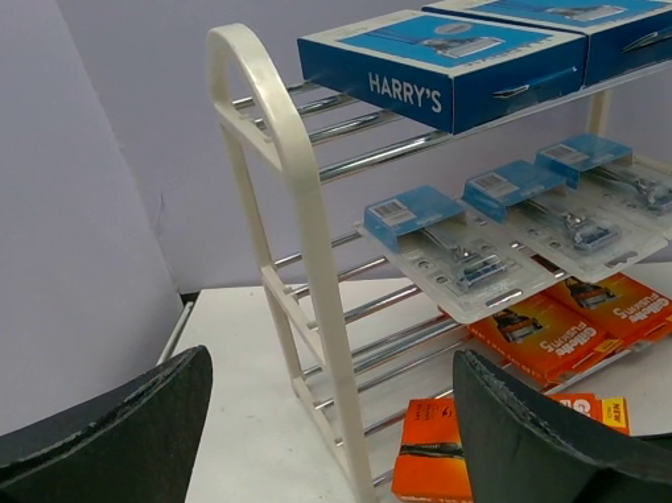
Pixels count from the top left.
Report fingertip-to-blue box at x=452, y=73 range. 20.8 cm
